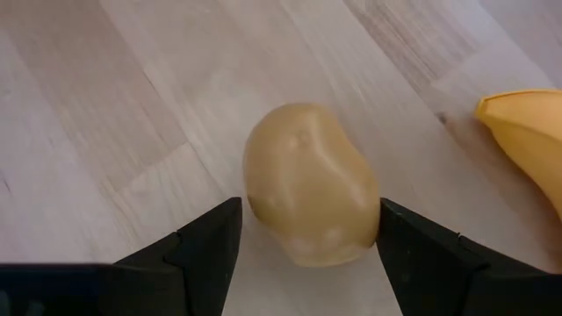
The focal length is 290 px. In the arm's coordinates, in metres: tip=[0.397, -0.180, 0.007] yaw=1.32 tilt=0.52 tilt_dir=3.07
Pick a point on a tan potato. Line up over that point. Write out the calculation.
Tan potato: pixel (311, 183)
Spot straight below the gripper: (309, 210)
Error right in the image ≈ 0.001 m
Error up in the image ≈ 0.009 m
Image right, in the arm's axes = (cos(yaw), sin(yaw)) = (cos(1.32), sin(1.32)) = (0.248, 0.969)
Image up, in the arm's axes = (-sin(yaw), cos(yaw)) = (-0.969, 0.248)
Move = error right * image right + error up * image up = 0.001 * (0.248, 0.969) + 0.009 * (-0.969, 0.248) = (-0.008, 0.003) m
Target = tip + move = (0.397, -0.180) + (-0.008, 0.003) = (0.389, -0.177) m
Length of the move = sqrt((-0.008)^2 + 0.003^2) = 0.009 m
Lined up before the move (within 0.02 m)? 0.009 < 0.02, so yes
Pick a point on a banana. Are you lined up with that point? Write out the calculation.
Banana: pixel (520, 114)
Spot straight below the gripper: (309, 210)
Error right in the image ≈ 0.073 m
Error up in the image ≈ 0.033 m
Image right, in the arm's axes = (cos(yaw), sin(yaw)) = (cos(1.32), sin(1.32)) = (0.248, 0.969)
Image up, in the arm's axes = (-sin(yaw), cos(yaw)) = (-0.969, 0.248)
Move = error right * image right + error up * image up = 0.073 * (0.248, 0.969) + 0.033 * (-0.969, 0.248) = (-0.014, 0.079) m
Target = tip + move = (0.397, -0.180) + (-0.014, 0.079) = (0.383, -0.101) m
Length of the move = sqrt((-0.014)^2 + 0.079^2) = 0.080 m
Lined up (within 0.02 m)? 0.080 >= 0.02, so no
